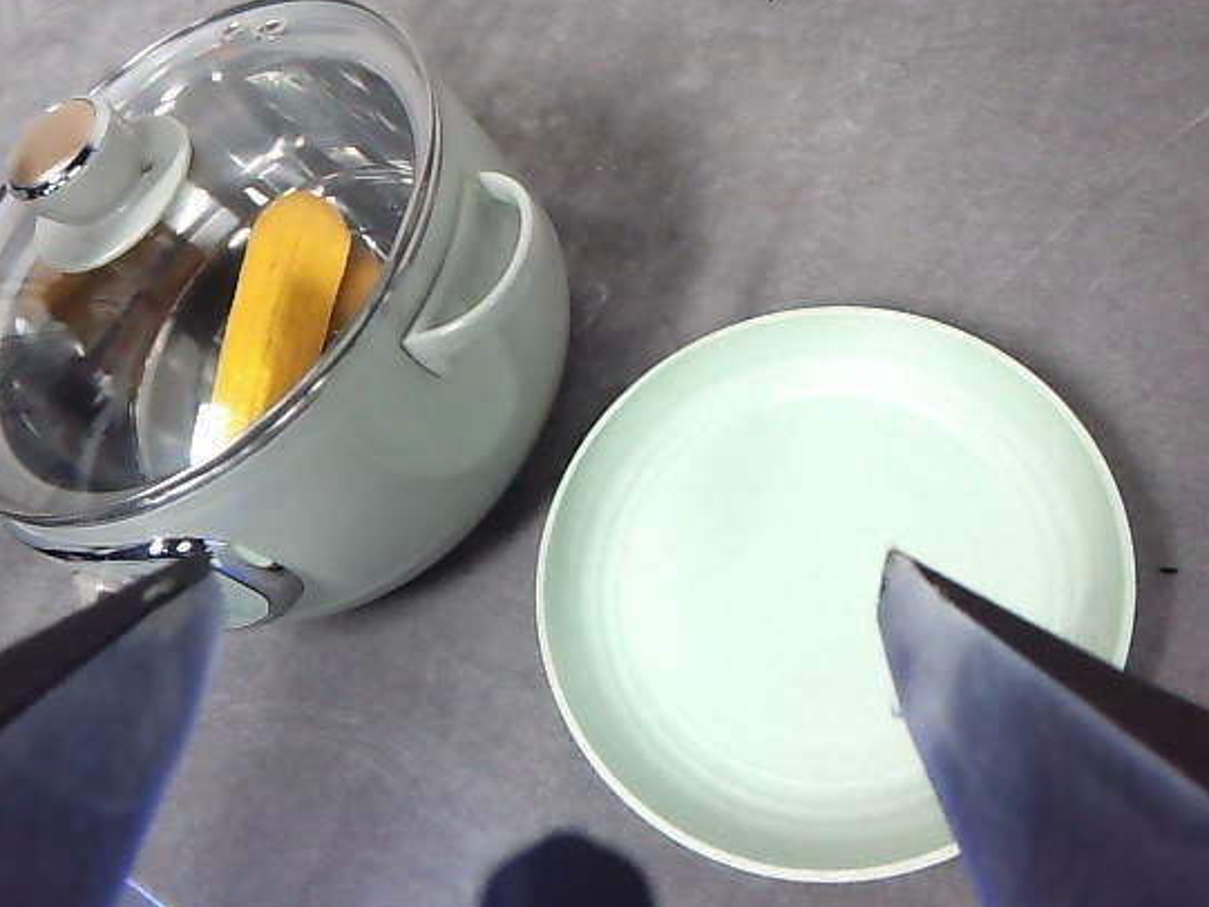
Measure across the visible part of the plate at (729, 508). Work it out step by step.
Physical size ≈ 20.0 cm
Opposite edges: (628, 805), (1018, 363)
Size in pixels = √((1018 − 628)² + (805 − 363)²) = 589 px
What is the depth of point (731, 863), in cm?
31.3
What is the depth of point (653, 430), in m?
0.408
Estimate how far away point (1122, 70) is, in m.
0.412
